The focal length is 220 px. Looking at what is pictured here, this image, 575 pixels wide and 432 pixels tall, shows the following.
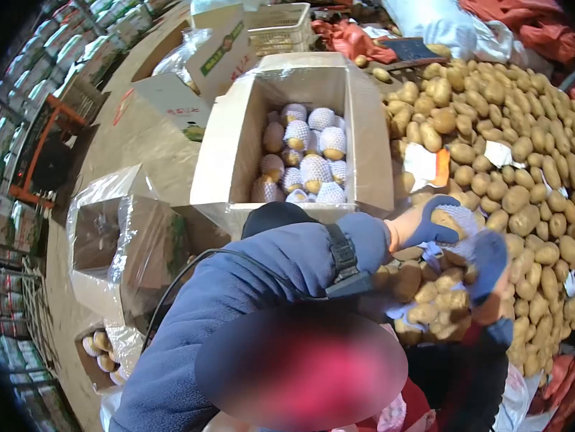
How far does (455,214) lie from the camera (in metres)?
0.285

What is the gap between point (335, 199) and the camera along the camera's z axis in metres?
0.583

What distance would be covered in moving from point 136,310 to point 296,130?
2.590 ft

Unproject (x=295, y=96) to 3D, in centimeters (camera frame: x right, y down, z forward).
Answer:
(2.1, -40.4, 66.6)

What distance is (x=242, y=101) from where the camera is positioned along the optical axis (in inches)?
22.46

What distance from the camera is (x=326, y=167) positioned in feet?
2.097

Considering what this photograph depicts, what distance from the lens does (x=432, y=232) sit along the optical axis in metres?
0.290

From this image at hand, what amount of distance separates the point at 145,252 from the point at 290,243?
53.5 cm

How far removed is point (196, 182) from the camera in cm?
55.4

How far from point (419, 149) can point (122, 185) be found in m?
1.030

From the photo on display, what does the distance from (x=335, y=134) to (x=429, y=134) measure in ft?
1.116

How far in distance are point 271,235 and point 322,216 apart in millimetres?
208

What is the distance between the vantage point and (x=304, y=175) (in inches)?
25.60

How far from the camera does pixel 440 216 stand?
12.15 inches

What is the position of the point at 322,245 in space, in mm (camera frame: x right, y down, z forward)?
(47, 39, 291)

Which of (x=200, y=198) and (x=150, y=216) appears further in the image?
(x=150, y=216)

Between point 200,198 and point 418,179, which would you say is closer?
point 200,198

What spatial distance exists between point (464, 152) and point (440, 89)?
0.312 metres

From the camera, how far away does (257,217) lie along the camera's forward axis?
1.370 feet

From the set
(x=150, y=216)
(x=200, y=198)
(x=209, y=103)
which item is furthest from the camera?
(x=209, y=103)

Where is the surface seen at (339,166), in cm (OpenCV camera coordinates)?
(16.2, -15.6, 66.3)

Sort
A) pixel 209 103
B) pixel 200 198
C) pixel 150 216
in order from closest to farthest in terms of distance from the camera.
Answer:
pixel 200 198 → pixel 150 216 → pixel 209 103
